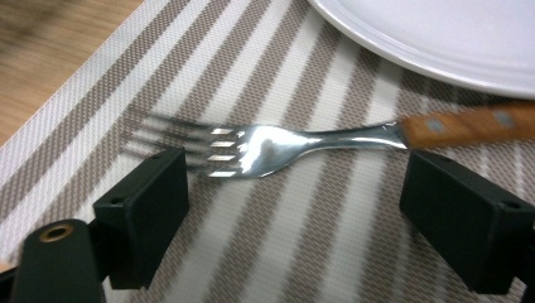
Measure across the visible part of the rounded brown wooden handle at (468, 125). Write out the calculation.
Physical size ≈ 1.3 cm
Edge pixels: (467, 111), (471, 143)
Size in the image = sqrt((471 - 467)^2 + (143 - 111)^2) = 32 px
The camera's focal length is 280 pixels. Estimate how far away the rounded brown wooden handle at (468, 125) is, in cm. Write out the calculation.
Depth = focal length * physical size / size in the image = 280 * 1.3 / 32 = 11.4 cm
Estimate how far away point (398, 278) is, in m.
0.090
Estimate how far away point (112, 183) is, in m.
0.107
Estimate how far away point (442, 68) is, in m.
0.110
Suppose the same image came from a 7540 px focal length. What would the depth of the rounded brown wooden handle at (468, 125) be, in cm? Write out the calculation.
Depth = focal length * physical size / size in the image = 7540 * 1.3 / 32 = 306.3 cm
